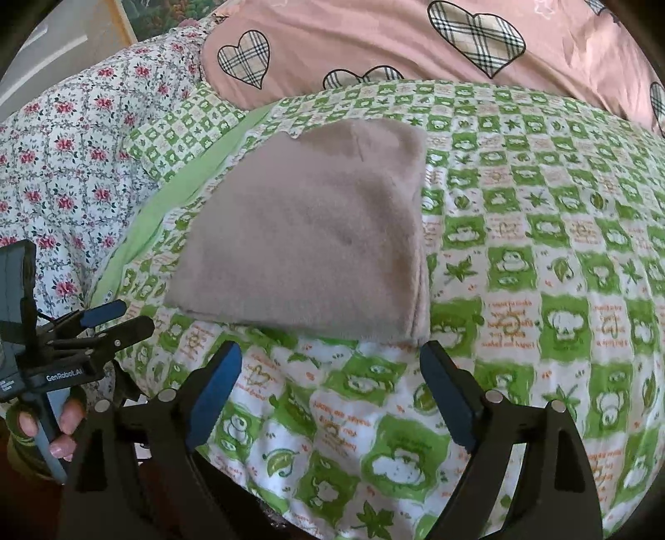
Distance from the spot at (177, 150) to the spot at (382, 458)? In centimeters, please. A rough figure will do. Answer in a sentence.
A straight line from the spot at (382, 458) to the spot at (177, 150) would be 79 centimeters long.
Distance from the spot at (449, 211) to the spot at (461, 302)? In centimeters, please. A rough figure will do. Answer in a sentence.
A straight line from the spot at (461, 302) to the spot at (449, 211) would be 11 centimeters long.
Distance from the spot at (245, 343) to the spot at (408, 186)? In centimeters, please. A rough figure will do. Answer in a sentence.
A straight line from the spot at (408, 186) to the spot at (245, 343) would be 18 centimeters long.
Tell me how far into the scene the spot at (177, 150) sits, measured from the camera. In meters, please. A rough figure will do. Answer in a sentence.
Along the camera's viewing axis, the spot at (177, 150) is 0.57 meters out.
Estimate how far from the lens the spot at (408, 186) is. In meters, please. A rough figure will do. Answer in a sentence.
From the viewpoint of this photo, the spot at (408, 186) is 0.19 meters away.
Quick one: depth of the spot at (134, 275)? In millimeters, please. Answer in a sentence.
From where the picture was taken, the spot at (134, 275) is about 325 millimeters away.
